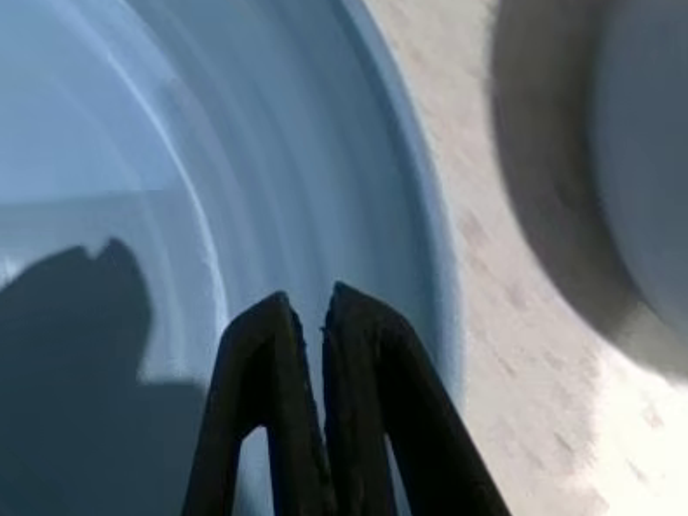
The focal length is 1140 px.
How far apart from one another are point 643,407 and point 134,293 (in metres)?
0.11

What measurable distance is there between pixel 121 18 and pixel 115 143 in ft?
0.07

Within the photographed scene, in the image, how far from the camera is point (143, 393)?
0.19m

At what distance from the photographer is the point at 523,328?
0.22m

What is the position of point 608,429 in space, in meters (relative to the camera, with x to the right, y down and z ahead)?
(0.051, 0.034, 0.228)

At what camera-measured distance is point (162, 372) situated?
0.19 m

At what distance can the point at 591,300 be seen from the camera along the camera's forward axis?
22.8cm

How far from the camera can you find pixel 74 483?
0.18 metres

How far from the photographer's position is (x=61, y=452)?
0.18 meters

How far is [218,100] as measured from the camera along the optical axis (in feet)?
0.62

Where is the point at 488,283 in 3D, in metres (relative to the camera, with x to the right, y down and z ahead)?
(0.026, 0.005, 0.220)

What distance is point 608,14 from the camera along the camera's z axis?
218 mm

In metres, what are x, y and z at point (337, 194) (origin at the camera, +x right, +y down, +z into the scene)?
(-0.002, -0.010, 0.187)

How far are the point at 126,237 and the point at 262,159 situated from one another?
0.03 m

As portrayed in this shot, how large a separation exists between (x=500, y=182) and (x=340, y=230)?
0.05 meters

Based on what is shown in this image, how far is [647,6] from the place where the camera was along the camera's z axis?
0.20 metres
